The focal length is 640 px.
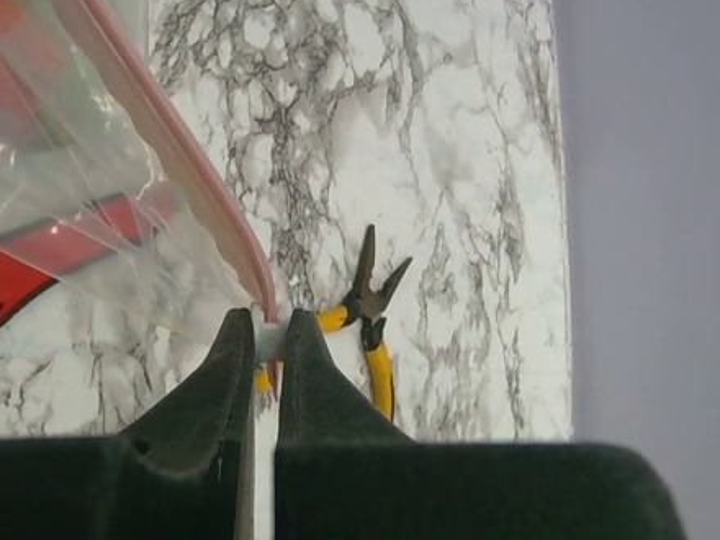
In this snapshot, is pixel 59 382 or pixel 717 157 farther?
pixel 717 157

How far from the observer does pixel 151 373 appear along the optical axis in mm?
360

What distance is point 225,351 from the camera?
11.5 centimetres

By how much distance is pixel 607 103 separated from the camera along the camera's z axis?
0.63 m

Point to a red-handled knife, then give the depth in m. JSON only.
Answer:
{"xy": [7, 272], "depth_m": 0.298}

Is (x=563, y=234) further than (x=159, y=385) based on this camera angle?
Yes

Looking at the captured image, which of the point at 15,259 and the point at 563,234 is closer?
the point at 15,259

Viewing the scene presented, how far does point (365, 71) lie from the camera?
0.49 meters

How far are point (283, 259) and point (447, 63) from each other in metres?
0.25

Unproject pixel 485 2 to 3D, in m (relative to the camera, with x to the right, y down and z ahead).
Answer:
(0.116, -0.249, 0.597)

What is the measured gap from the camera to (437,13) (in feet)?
1.81

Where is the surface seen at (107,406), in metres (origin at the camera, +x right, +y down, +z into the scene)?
(-0.138, 0.074, 0.342)

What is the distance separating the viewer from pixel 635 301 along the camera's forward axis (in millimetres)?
585

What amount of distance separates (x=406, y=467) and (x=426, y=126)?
512mm

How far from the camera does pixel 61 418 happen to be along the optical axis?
1.070 feet

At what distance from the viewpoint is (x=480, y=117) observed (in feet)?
1.88

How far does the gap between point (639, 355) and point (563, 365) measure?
0.06 meters

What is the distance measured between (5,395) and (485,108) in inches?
17.54
